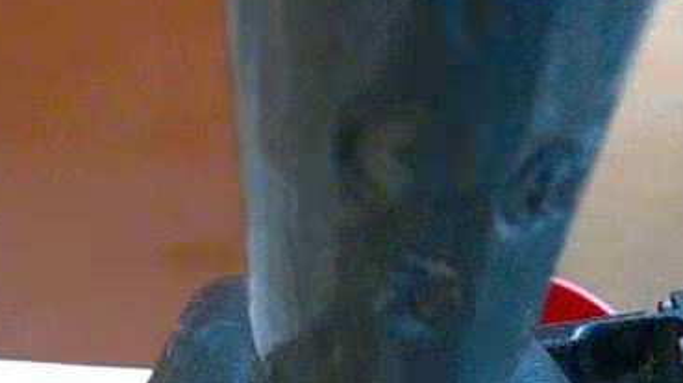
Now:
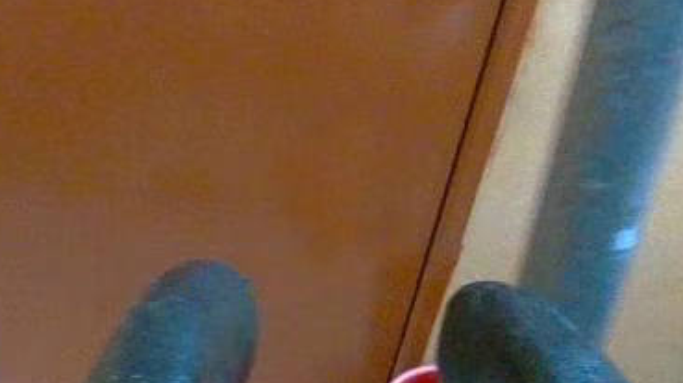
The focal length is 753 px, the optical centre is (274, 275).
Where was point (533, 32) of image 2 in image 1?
out of view
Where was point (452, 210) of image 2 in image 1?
hidden
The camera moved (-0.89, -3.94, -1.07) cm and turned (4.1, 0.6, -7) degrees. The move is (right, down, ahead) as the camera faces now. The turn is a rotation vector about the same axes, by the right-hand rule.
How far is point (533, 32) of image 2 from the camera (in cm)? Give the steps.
Match in image 1: out of view, so can't triangulate
Depth by eye ≈ 90.3 cm
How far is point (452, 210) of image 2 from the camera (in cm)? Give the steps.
Match in image 1: hidden, so can't triangulate
Depth by eye ≈ 100.8 cm
